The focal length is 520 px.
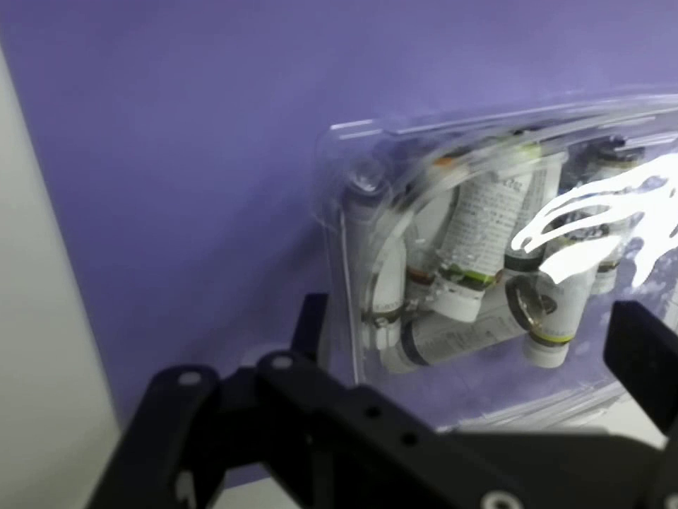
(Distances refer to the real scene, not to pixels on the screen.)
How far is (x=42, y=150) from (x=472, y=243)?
6.15 inches

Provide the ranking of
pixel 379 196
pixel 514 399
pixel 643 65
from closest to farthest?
pixel 379 196 → pixel 643 65 → pixel 514 399

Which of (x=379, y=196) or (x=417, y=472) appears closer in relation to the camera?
(x=417, y=472)

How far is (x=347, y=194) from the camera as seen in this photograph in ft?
0.702

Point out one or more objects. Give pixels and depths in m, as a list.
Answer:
- lid (661,206): 0.260 m

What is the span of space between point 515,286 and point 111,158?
16.6 cm

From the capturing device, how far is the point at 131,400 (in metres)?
0.243

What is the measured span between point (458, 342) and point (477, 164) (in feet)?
0.269

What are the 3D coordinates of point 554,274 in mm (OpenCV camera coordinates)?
(100, 9, 233)

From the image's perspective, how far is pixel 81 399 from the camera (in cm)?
23.5

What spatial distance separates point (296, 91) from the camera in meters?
0.195

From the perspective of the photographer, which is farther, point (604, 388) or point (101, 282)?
point (604, 388)

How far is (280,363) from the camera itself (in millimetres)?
115

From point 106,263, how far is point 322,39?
0.118 meters

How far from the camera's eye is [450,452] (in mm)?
79

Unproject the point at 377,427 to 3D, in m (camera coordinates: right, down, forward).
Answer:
(0.007, 0.029, 0.087)

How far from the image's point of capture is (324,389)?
0.103 metres

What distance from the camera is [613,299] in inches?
11.78
